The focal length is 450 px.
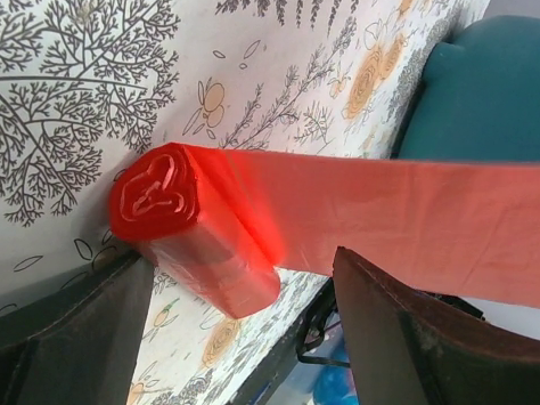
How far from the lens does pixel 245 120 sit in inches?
6.59

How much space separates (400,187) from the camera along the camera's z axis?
13.3 cm

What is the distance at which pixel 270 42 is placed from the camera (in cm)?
15.7

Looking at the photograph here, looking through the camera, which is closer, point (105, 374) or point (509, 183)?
point (105, 374)

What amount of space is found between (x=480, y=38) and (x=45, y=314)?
405 mm

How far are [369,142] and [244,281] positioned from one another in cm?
21.3

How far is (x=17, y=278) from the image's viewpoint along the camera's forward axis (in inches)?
4.17

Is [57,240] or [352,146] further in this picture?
[352,146]

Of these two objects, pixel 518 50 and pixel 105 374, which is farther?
pixel 518 50

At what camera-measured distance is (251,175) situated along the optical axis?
13.6cm

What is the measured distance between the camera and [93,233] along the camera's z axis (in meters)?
0.123

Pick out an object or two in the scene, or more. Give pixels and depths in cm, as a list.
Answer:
- trash bags (195,226): 11.9 cm

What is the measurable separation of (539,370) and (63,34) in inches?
3.75

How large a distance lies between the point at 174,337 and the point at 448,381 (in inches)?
6.16

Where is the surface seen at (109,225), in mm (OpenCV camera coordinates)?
(-44, 6, 120)

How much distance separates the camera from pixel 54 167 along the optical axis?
0.100m

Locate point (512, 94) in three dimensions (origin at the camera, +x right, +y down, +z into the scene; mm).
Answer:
(189, -85, 358)

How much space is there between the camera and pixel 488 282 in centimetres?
16.9
